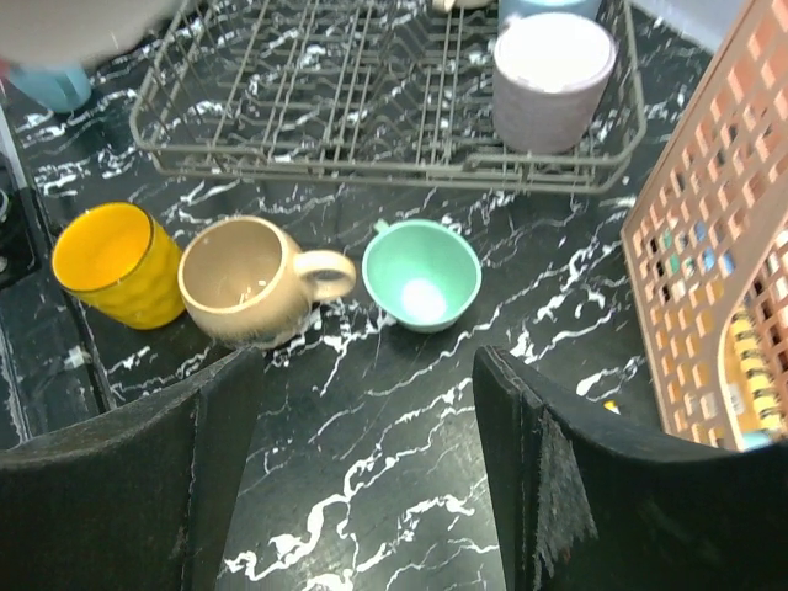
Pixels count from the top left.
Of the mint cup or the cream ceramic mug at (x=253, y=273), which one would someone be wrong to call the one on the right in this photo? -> the cream ceramic mug
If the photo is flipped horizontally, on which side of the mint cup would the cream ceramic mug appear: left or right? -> right
